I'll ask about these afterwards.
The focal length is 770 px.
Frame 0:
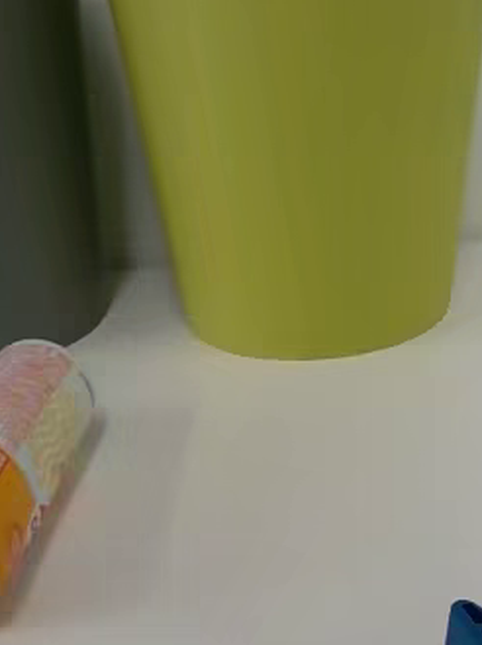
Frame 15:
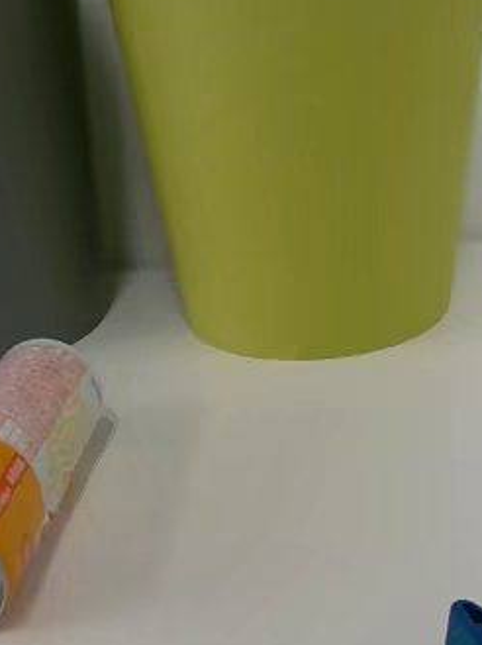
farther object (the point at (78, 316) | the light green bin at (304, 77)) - The point at (78, 316)
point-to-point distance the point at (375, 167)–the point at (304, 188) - 3.3 cm
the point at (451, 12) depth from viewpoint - 35.3 cm
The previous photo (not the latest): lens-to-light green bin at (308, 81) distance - 34.7 cm
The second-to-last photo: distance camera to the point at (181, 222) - 41.4 cm
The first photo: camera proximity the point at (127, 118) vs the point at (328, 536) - The point at (328, 536)
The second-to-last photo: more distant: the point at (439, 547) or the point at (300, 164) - The point at (300, 164)
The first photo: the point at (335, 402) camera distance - 36.7 cm
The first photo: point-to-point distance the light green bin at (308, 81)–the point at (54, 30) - 14.4 cm
